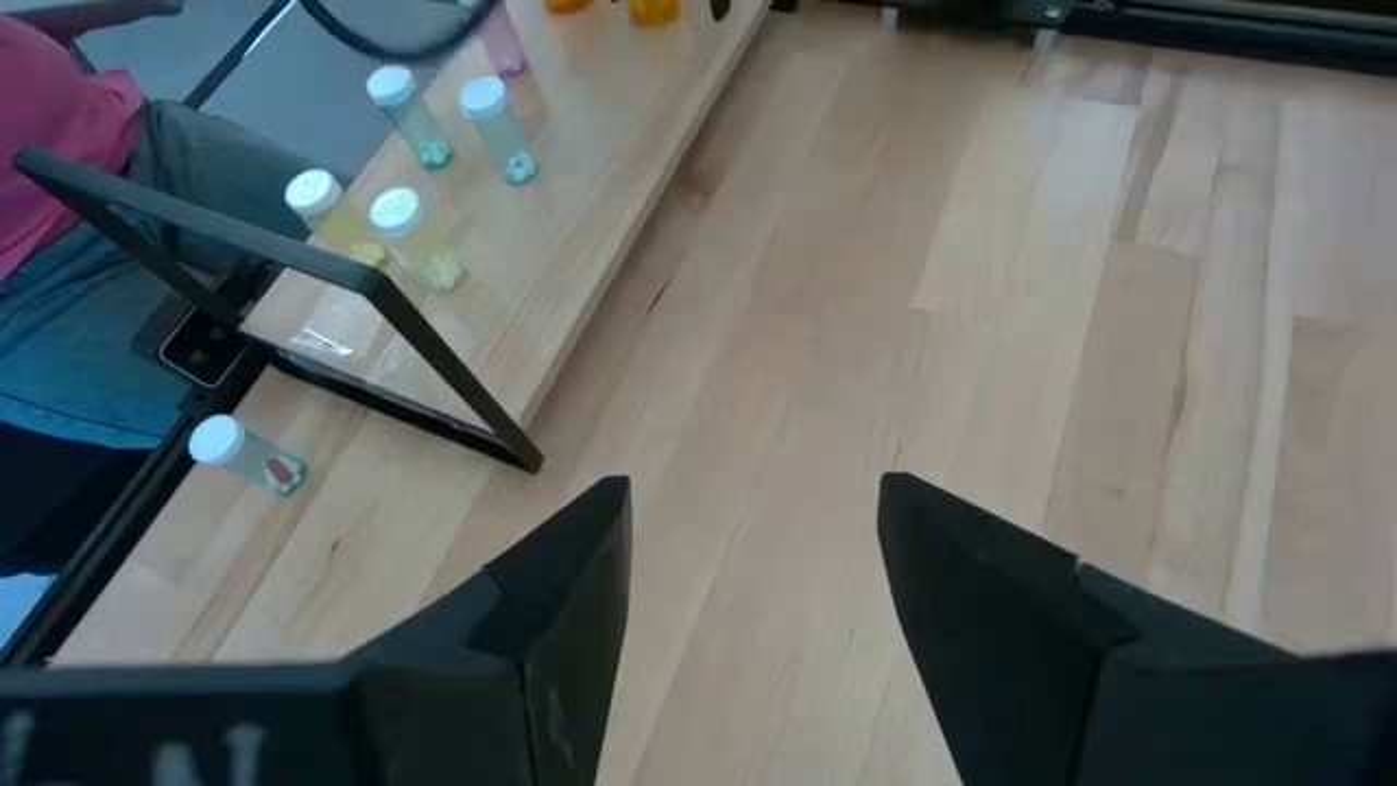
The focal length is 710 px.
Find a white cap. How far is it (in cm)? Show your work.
Pixel: (221, 435)
Opposite edges: (196, 460), (236, 420)
Size in pixels = √((236 - 196)² + (460 - 420)²) = 57 px
Physical size ≈ 2.7 cm
Distance = focal length · physical size / size in pixels = 710 · 2.7 / 57 = 33.6 cm
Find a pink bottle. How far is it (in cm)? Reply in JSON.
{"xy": [503, 42], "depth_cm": 46.5}
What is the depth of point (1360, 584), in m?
0.313
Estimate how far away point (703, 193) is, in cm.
47.2
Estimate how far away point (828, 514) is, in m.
0.364
